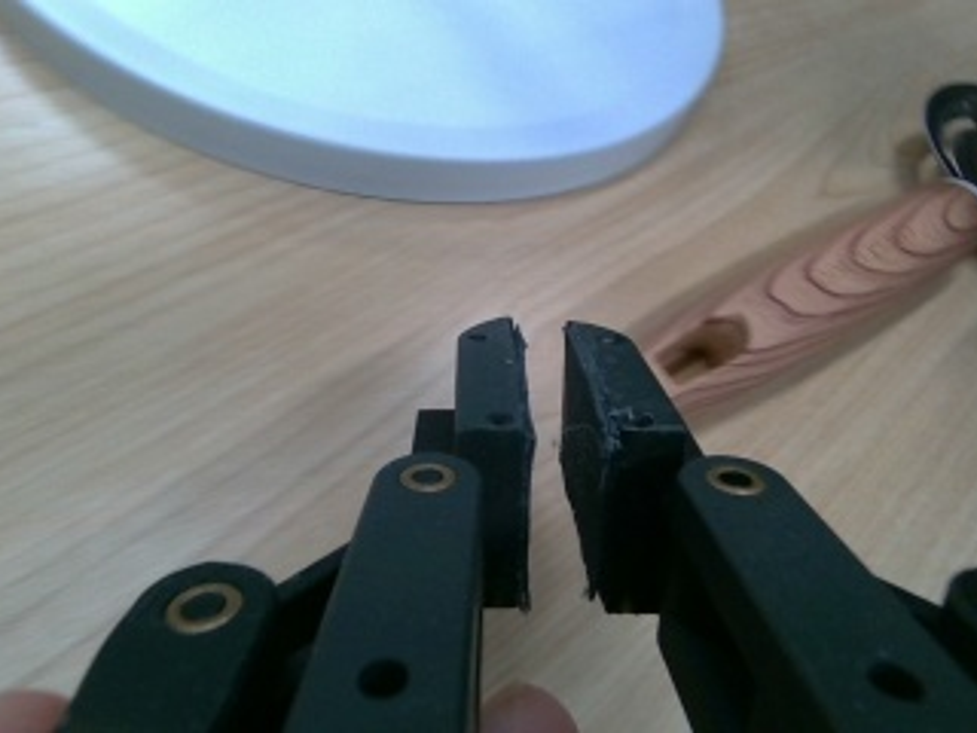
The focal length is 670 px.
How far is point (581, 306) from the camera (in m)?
0.141
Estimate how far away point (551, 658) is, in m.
0.104
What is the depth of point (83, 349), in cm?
10.9
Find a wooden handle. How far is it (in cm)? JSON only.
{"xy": [853, 276], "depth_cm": 14.1}
